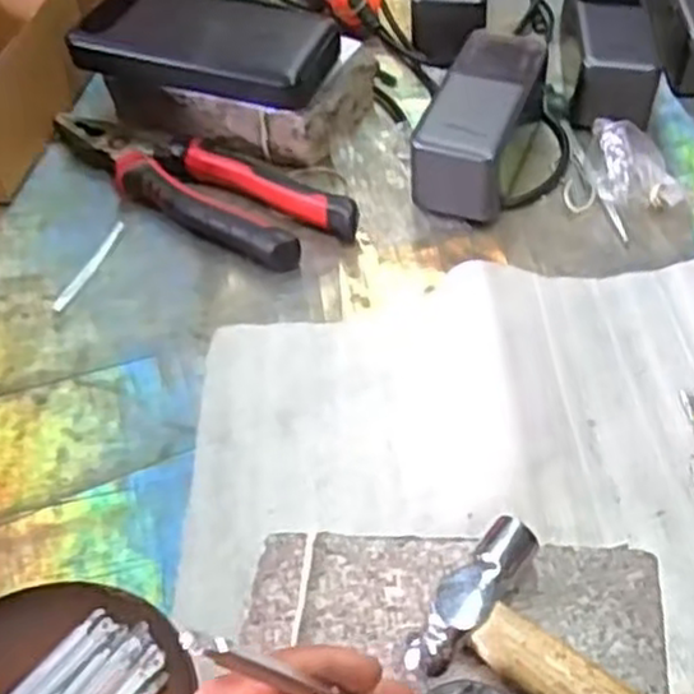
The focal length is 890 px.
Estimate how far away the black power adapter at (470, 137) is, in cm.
55.7
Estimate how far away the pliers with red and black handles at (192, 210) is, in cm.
53.8
